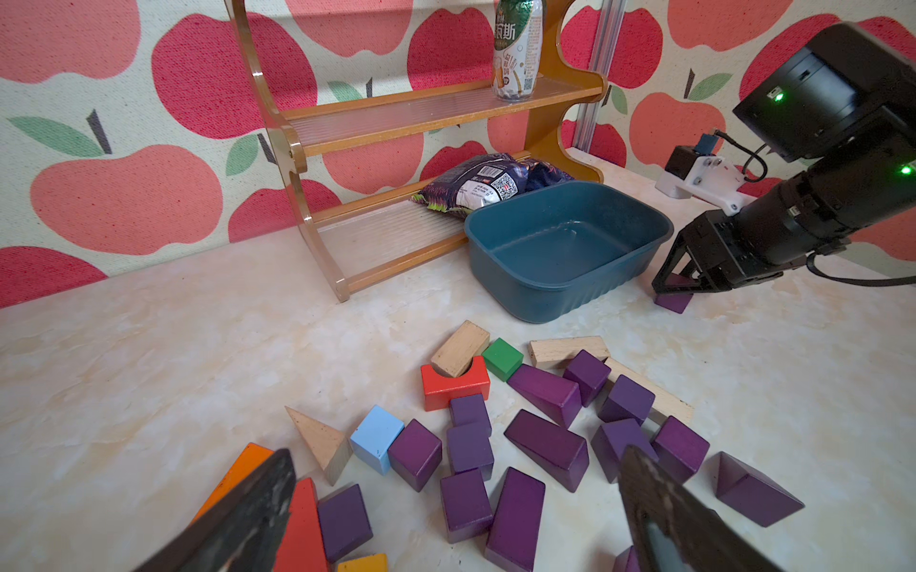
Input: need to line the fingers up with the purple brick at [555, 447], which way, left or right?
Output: Right.
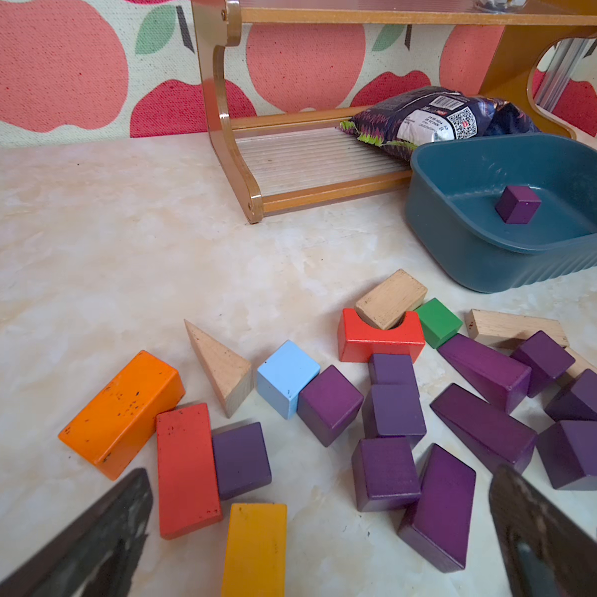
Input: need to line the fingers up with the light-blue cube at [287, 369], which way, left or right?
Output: Left.
